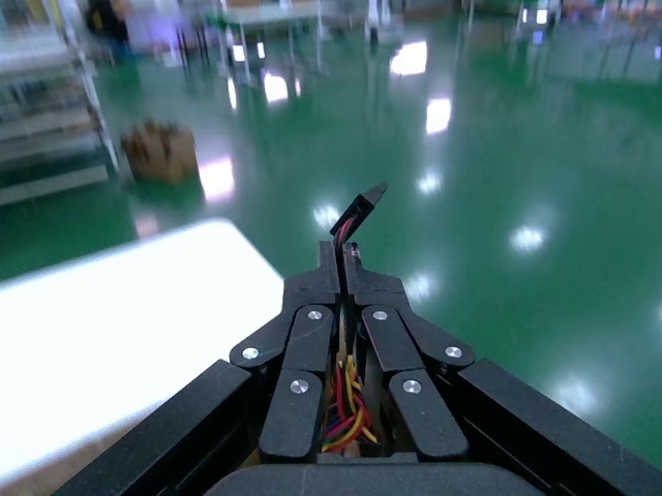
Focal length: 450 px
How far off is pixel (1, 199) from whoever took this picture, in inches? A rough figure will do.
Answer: Looks like 95 in.
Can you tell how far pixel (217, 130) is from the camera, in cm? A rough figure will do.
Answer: 322 cm, roughly.
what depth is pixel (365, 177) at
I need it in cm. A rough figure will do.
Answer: It's about 251 cm away.
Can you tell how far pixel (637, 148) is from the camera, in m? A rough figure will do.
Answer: 2.71 m from the camera.
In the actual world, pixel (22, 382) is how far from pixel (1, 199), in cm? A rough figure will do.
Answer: I get 227 cm.
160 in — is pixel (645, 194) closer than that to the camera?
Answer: Yes
